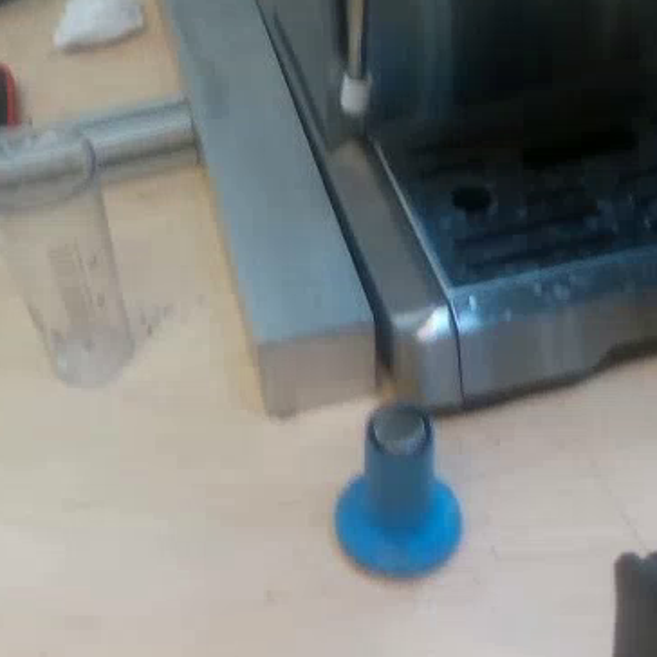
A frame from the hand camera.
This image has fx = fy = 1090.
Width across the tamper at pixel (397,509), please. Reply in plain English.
About 4.3 cm, judging by the image.
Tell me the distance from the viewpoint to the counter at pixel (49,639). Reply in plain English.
Approximately 43.9 cm.
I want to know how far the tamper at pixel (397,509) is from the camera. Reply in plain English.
Its depth is about 41.4 cm.
